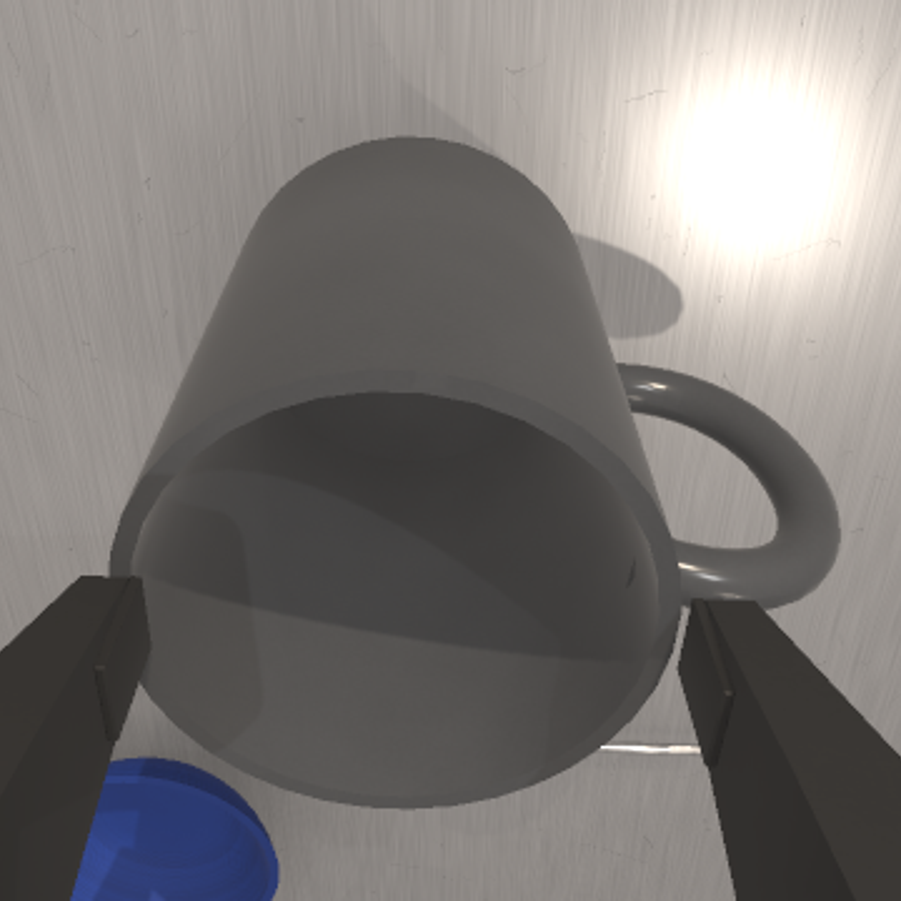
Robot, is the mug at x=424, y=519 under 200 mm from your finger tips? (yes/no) yes
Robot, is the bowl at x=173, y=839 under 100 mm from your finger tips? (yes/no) no
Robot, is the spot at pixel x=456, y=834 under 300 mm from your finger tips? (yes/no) yes
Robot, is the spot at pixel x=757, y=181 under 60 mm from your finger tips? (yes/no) no
